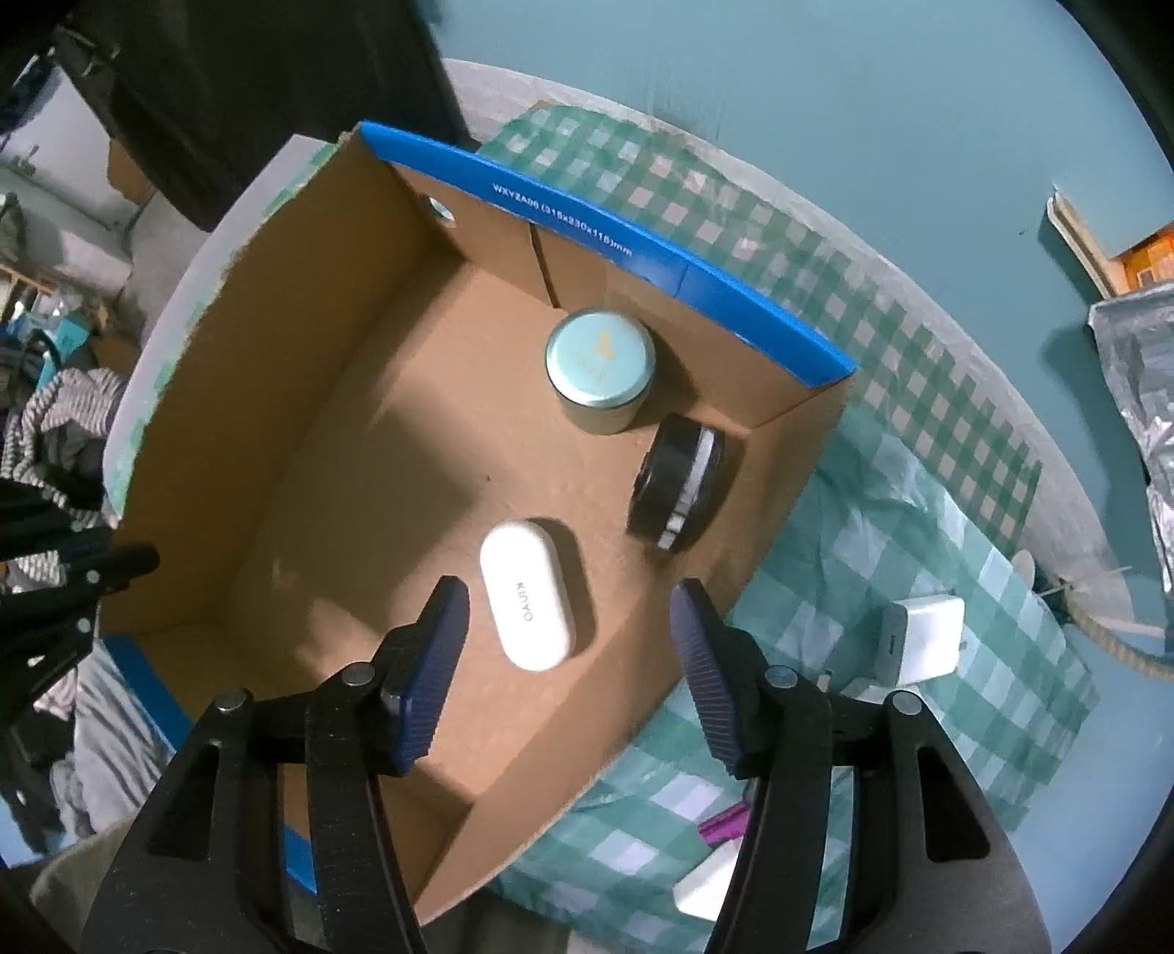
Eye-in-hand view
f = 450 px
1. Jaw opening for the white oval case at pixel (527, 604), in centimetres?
That'd be about 4 centimetres.
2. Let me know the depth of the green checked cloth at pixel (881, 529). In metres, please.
0.21 metres from the camera.
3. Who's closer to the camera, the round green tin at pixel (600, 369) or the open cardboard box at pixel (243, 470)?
The closer one is the round green tin.
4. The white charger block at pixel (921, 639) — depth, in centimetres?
The depth is 18 centimetres.
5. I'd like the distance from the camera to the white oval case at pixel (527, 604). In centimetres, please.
20 centimetres, roughly.
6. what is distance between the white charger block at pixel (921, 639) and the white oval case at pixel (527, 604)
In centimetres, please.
Close to 22 centimetres.
